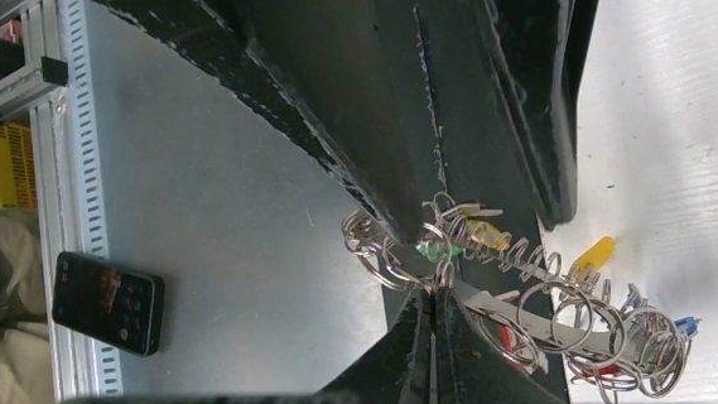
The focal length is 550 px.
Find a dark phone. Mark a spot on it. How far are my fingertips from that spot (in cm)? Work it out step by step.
Where the fingertips would meet: at (434, 301), depth ≈ 14.9 cm
Dark phone: at (107, 301), depth ≈ 54.7 cm
Ahead = object depth - fingertip depth = 54.7 - 14.9 = 39.8 cm
Right of the fingertips ≈ -33.3 cm
Down from the fingertips ≈ 4.8 cm
Total distance = sqrt(ahead^2 + right^2 + down^2) = sqrt(39.8^2 + (-33.3)^2 + 4.8^2) = 52.1 cm
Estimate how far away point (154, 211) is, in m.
0.540
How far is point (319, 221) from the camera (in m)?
0.446
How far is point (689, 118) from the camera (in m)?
0.325
